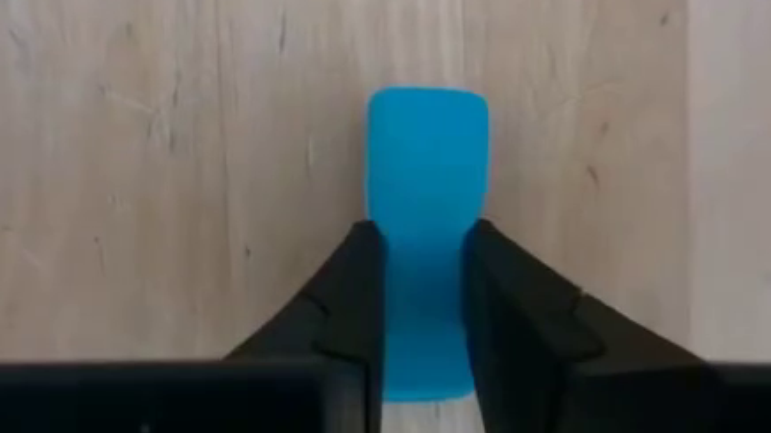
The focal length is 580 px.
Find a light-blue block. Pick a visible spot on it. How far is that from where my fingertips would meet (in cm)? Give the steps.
Where the fingertips would meet: pixel (419, 244), depth ≈ 10.9 cm
Light-blue block: pixel (428, 241), depth ≈ 9.6 cm
Ahead = object depth - fingertip depth = 9.6 - 10.9 = -1.3 cm
Right of the fingertips ≈ 0.0 cm
Down from the fingertips ≈ -0.3 cm
Distance = sqrt(ahead^2 + right^2 + down^2) = sqrt((-1.3)^2 + 0.0^2 + (-0.3)^2) = 1.3 cm
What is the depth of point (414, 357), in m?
0.095
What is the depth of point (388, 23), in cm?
10.0
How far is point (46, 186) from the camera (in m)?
0.096
